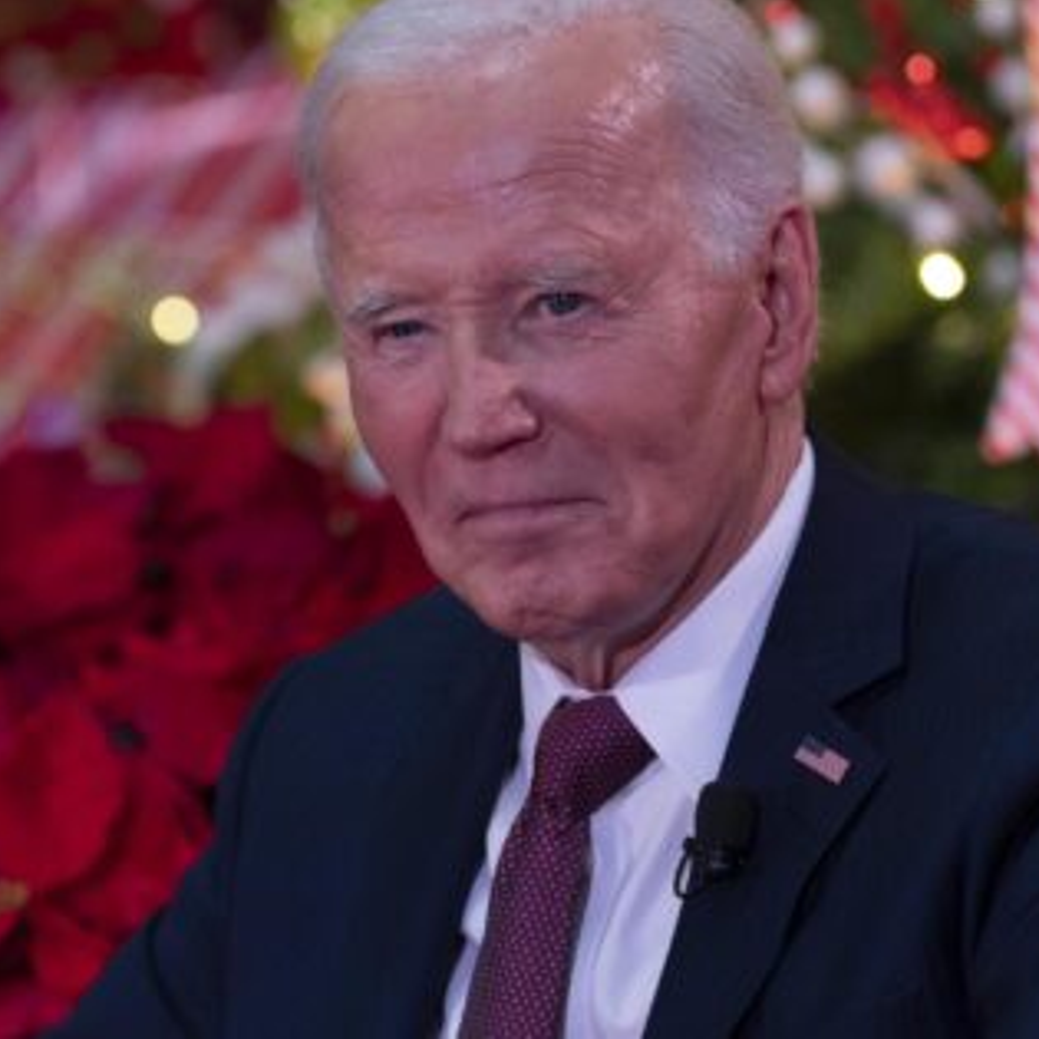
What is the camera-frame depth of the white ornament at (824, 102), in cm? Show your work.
Edge pixels: (821, 63), (821, 132)
Physical span across the line of sight ~ 6.0 cm
Apparent span = 132 - 63 = 69 px
Focal length ~ 7130 px
Depth = focal length * physical span / apparent span = 7130 * 6.0 / 69 = 620.0 cm
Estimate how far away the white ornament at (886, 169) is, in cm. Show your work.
Edge pixels: (886, 134), (887, 204)
Physical span across the line of sight ~ 6.1 cm
Apparent span = sqrt((887 - 886)**2 + (204 - 134)**2) = 70 px
Depth = focal length * physical span / apparent span = 7130 * 6.1 / 70 = 621.3 cm
